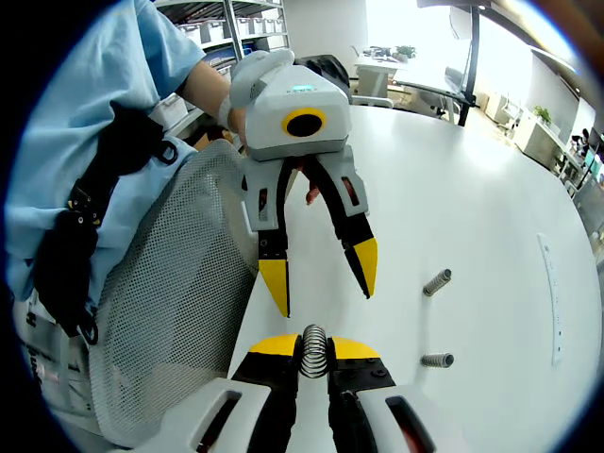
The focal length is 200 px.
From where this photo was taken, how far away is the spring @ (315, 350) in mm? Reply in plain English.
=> Around 95 mm.
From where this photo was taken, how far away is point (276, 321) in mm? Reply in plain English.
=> Around 230 mm.
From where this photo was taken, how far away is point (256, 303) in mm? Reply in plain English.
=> Around 245 mm.
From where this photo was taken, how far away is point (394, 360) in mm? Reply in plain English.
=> Around 188 mm.
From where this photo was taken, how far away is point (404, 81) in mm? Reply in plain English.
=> Around 480 mm.
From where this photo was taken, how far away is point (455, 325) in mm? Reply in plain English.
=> Around 194 mm.
